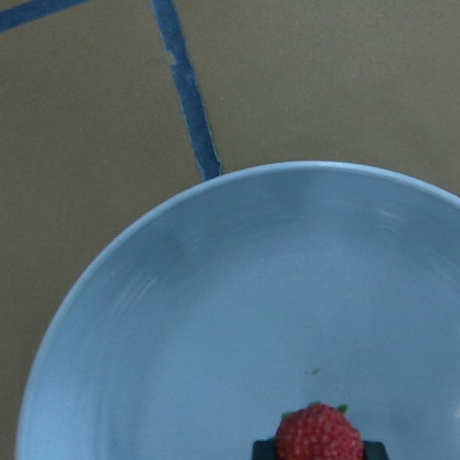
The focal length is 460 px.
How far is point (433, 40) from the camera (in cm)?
18.9
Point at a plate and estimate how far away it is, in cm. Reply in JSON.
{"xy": [282, 287], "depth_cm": 17.8}
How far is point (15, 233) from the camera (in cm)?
19.5
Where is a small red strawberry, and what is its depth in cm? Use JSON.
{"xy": [316, 432], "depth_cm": 13.0}
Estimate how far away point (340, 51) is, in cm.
19.2
